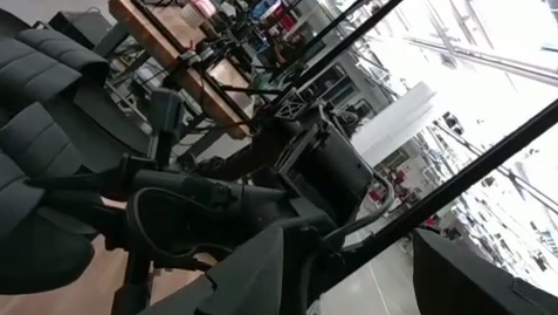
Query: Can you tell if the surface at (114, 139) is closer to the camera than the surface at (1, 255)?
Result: No
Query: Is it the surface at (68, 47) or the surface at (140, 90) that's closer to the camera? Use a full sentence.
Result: Out of the surface at (68, 47) and the surface at (140, 90), closest to the camera is the surface at (68, 47).
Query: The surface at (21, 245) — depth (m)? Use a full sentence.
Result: In camera coordinates, the surface at (21, 245) has a depth of 0.297 m.
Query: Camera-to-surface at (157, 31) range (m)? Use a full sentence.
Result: From the lens, the surface at (157, 31) is about 1.777 m away.
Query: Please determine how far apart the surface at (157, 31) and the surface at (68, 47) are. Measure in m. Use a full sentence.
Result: The actual distance between the surface at (157, 31) and the surface at (68, 47) is close to 1.377 m.
